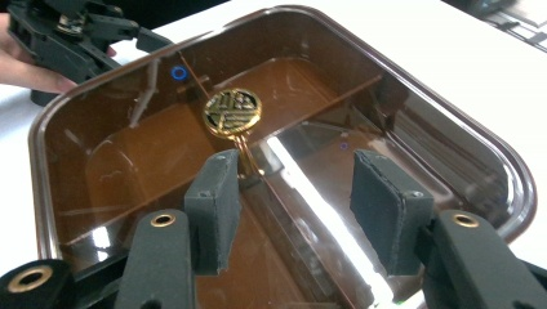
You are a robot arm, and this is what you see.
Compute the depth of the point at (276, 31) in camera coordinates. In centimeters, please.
27.5
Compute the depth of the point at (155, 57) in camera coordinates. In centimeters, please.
23.5
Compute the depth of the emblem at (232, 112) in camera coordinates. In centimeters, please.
15.2
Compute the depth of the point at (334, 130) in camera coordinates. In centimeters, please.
23.1
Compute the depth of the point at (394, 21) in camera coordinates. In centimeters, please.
34.7
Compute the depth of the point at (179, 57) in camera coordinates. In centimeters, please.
24.4
